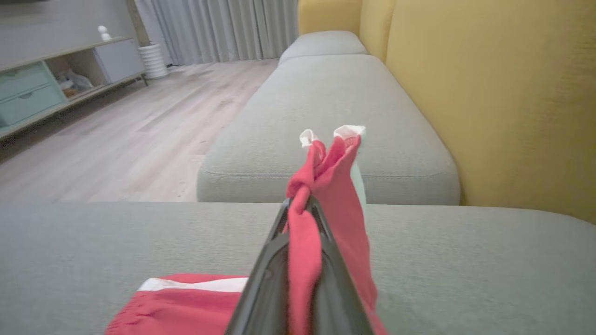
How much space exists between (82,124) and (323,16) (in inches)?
89.04

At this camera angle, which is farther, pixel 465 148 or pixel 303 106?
pixel 303 106

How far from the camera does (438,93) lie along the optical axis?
585 millimetres

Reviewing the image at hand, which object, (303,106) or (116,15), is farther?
(116,15)

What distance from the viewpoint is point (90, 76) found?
2030mm

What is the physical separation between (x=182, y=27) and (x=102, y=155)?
2.648 m

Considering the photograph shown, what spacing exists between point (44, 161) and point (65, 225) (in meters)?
1.570

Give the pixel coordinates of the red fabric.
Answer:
[321,195]

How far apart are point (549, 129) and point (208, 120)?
64.26 inches

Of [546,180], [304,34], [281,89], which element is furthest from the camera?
[304,34]

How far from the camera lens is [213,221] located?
1.008 feet

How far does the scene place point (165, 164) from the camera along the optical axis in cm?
116.0

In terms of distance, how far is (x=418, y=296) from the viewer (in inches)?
8.26

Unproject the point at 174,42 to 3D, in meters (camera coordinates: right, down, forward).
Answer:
(-1.727, -2.013, 3.145)

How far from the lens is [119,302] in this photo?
22.1 centimetres

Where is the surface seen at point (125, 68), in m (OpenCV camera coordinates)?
(-1.697, -1.158, 2.193)

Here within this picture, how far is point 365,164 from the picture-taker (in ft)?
1.450

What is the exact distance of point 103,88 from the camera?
1975 millimetres
